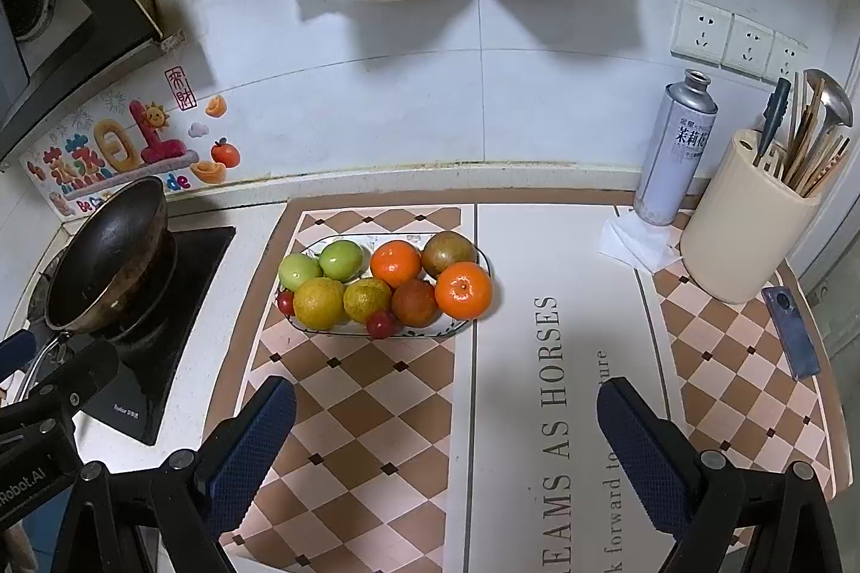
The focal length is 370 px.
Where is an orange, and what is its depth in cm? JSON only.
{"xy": [463, 290], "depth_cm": 38.4}
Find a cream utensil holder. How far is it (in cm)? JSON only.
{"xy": [748, 222], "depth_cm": 33.1}
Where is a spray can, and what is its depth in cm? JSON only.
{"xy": [687, 113], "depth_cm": 36.4}
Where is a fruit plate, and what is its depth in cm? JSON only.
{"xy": [442, 326], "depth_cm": 42.8}
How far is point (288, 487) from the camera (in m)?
0.33
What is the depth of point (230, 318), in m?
0.47
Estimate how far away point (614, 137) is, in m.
0.50
